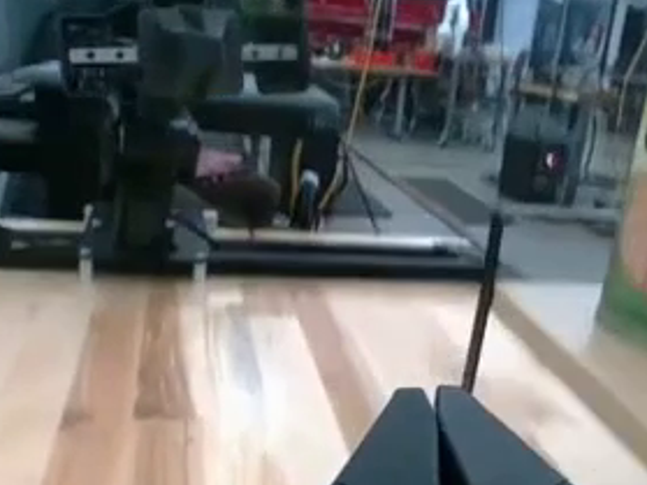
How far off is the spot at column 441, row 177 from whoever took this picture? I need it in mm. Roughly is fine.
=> ~5499 mm
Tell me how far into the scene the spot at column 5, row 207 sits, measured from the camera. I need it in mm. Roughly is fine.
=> ~1106 mm
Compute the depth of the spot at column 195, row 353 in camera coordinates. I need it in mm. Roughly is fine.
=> ~585 mm
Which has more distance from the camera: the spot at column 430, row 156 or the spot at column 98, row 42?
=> The spot at column 430, row 156
